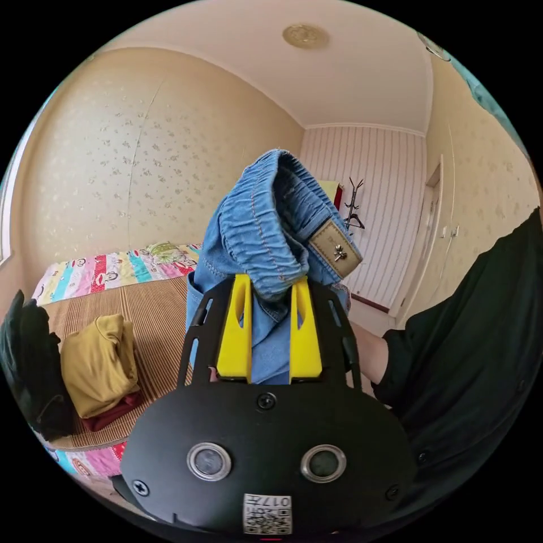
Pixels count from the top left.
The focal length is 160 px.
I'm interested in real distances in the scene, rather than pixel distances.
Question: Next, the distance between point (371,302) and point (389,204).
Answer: 6.2 ft

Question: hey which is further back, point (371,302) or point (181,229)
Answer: point (371,302)

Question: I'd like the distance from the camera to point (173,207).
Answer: 5.2 ft

